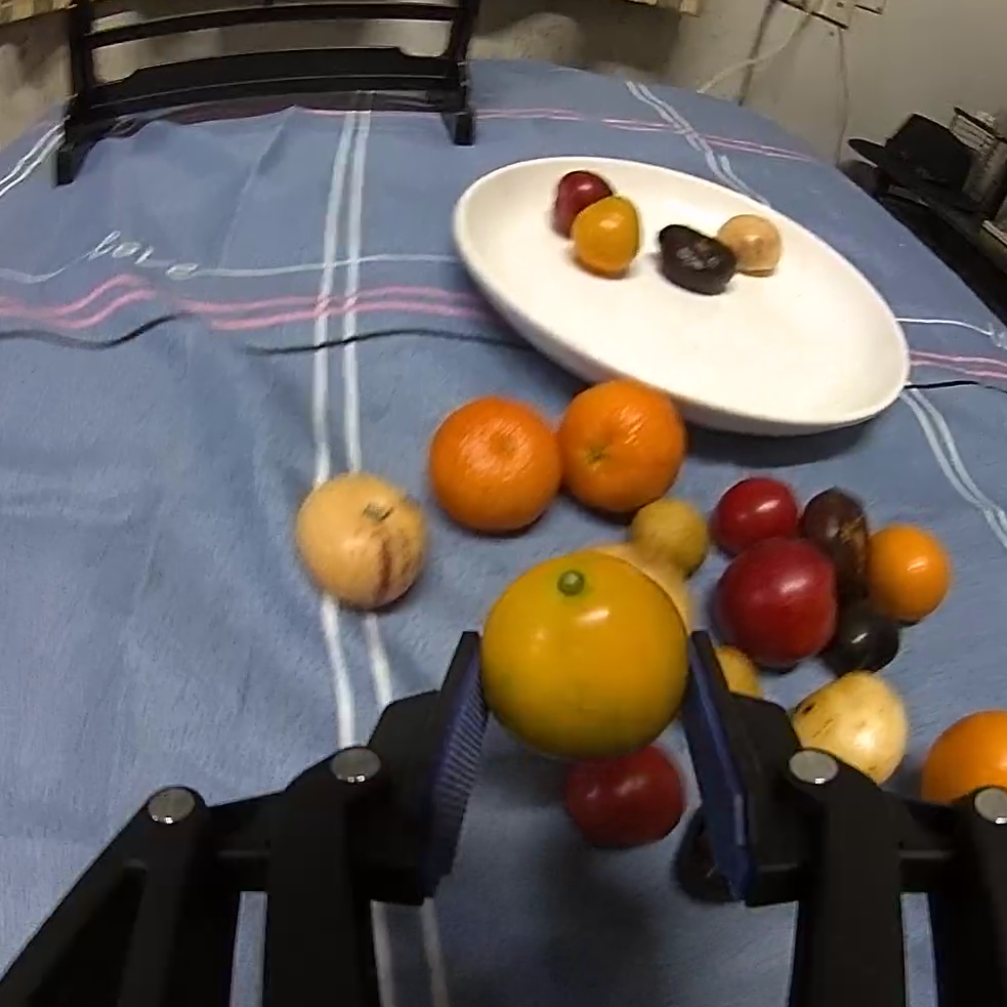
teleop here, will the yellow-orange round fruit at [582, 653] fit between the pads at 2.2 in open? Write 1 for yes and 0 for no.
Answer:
1
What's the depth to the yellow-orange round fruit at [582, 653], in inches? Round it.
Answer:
about 4 in
